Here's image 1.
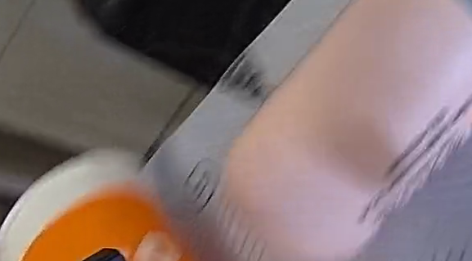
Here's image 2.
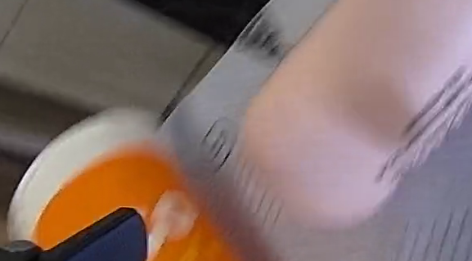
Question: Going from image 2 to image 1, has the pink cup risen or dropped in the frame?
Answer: dropped

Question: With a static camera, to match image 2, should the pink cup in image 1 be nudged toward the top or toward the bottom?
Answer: toward the top

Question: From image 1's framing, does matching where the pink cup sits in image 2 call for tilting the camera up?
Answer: no

